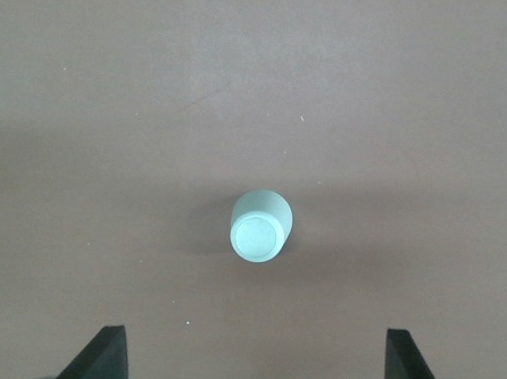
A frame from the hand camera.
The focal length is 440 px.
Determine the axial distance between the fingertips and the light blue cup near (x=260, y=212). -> 30 cm
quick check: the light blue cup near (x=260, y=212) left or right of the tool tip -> left
